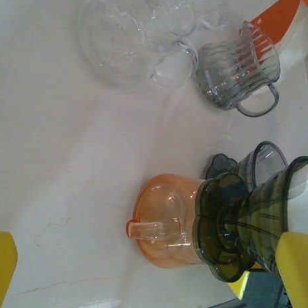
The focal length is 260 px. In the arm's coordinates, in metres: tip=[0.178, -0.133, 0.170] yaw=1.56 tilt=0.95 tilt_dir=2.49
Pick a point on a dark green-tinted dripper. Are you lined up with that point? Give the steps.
Dark green-tinted dripper: pixel (249, 221)
Where the gripper would land if it went straight down: (20, 230)
Error right in the image ≈ 0.130 m
Error up in the image ≈ 0.005 m
Image right, in the arm's axes = (cos(yaw), sin(yaw)) = (cos(1.56), sin(1.56)) = (0.011, 1.000)
Image up, in the arm's axes = (-sin(yaw), cos(yaw)) = (-1.000, 0.011)
Move = error right × image right + error up × image up = 0.130 × (0.011, 1.000) + 0.005 × (-1.000, 0.011) = (-0.004, 0.130) m
Goal = tip + move = (0.178, -0.133) + (-0.004, 0.130) = (0.174, -0.003) m
Length of the move = √((-0.004)² + 0.130²) = 0.130 m
Lined up (within 0.02 m)? 0.130 ≥ 0.02, so no
